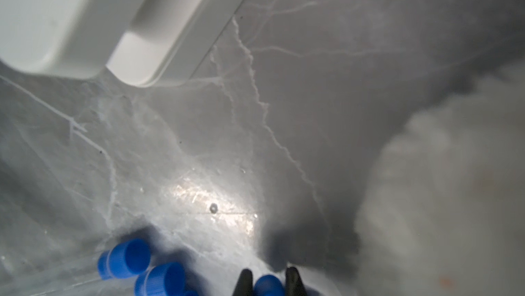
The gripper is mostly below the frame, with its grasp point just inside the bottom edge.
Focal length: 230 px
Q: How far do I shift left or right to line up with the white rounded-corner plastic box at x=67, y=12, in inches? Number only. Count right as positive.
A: -1.4
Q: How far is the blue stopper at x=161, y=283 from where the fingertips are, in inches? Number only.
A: 1.8
